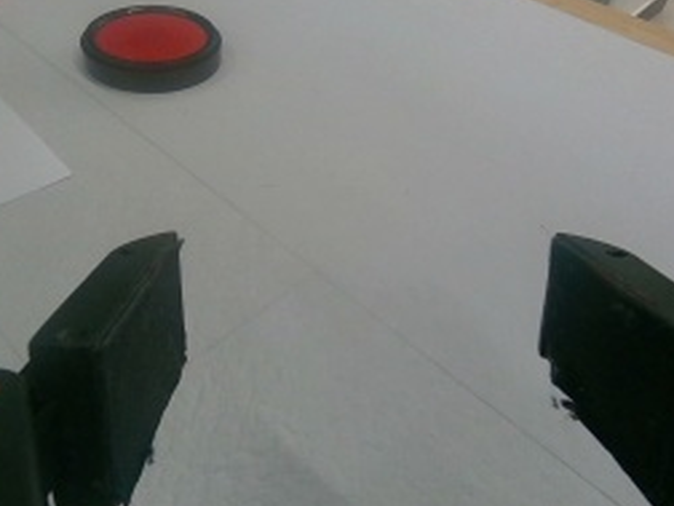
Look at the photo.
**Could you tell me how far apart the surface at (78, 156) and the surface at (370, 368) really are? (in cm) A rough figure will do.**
15 cm

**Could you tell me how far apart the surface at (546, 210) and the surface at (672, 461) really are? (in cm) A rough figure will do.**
18 cm

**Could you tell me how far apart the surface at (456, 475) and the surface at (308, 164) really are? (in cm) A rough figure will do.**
14 cm

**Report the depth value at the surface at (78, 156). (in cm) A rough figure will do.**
23 cm

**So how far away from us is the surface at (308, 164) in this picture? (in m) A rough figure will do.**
0.25 m

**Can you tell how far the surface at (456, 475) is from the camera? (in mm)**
161 mm

